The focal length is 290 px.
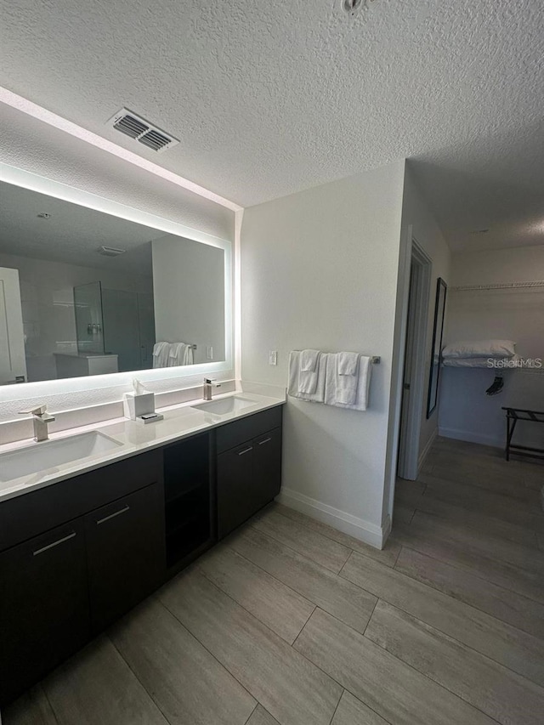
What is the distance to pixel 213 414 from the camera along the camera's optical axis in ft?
6.43

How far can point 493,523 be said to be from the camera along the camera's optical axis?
87.4 inches

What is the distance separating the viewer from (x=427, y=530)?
7.00 ft

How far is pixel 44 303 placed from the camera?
1.53 metres

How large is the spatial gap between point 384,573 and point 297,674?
77cm

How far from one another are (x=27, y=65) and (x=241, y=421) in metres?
1.89

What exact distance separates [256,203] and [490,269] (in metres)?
3.11

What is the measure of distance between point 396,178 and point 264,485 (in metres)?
2.24

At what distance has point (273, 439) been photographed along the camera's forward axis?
7.45 feet

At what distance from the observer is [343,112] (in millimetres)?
1333

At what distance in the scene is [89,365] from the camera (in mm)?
1721

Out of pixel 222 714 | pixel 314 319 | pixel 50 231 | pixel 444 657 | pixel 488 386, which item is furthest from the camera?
pixel 488 386

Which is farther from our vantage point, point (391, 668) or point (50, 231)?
point (50, 231)

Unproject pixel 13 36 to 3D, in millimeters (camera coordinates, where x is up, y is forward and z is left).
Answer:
(1126, 1007, 893)

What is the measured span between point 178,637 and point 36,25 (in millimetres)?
2469

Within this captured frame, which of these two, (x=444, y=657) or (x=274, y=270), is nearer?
(x=444, y=657)

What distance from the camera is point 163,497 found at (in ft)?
4.99

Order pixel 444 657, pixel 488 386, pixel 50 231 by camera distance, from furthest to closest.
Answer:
pixel 488 386, pixel 50 231, pixel 444 657

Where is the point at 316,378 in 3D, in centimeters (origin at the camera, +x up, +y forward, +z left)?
(-12, 210, -32)

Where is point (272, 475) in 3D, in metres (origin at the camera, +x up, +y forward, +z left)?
(-0.89, 2.30, 0.00)

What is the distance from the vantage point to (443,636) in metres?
1.40

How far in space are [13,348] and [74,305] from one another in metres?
0.36

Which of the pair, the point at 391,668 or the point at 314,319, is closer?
the point at 391,668
